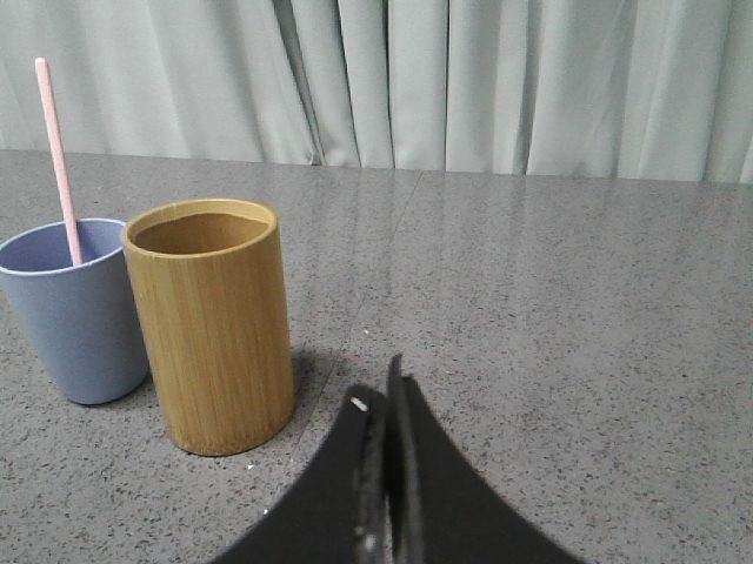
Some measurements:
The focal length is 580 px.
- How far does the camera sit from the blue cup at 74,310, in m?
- The estimated depth of the blue cup at 74,310 from the camera is 0.338m.
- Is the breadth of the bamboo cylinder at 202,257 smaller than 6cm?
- no
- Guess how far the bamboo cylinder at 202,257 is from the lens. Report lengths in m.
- In this image, the depth of the bamboo cylinder at 202,257 is roughly 0.281m.
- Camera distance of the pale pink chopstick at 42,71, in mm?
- Relative to the camera, the pale pink chopstick at 42,71 sits at a depth of 378mm.
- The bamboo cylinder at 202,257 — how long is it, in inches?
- At its longest, the bamboo cylinder at 202,257 measures roughly 5.9in.
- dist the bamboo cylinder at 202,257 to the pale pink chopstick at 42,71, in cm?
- Measured in 3D, the distance from the bamboo cylinder at 202,257 to the pale pink chopstick at 42,71 is 20.4cm.
